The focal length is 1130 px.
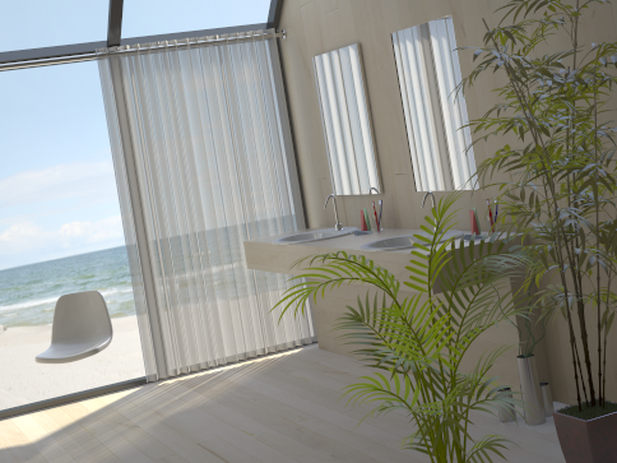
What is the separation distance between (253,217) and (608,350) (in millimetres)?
3041

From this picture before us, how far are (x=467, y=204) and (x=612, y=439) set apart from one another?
1885 mm

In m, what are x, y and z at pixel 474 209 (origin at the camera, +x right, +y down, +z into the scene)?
(0.80, -0.11, 5.41)

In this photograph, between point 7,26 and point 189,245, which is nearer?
point 189,245

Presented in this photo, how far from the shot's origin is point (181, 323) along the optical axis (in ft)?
23.3

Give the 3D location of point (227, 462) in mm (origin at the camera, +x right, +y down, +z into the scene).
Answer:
(-357, 1012, 5127)

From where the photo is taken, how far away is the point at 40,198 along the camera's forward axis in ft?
55.4

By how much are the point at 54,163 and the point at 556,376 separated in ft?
42.0

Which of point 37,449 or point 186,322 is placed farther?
point 186,322

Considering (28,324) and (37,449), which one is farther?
(28,324)

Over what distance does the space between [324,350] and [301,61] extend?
1850mm

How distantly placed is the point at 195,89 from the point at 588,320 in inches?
126

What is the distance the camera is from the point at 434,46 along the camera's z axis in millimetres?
5630

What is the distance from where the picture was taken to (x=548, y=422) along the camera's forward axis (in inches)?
194

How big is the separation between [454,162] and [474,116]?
344 millimetres

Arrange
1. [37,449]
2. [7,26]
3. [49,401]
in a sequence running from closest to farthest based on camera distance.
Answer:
[37,449] < [49,401] < [7,26]

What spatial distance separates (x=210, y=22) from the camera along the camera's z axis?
17.2 metres

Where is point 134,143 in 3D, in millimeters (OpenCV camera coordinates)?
(-1084, -549, 7025)

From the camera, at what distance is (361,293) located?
6651 millimetres

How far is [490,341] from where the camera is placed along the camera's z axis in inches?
213

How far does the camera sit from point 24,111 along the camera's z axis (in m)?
16.8

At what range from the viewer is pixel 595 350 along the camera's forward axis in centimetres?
487

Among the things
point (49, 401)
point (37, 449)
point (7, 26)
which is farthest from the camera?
point (7, 26)
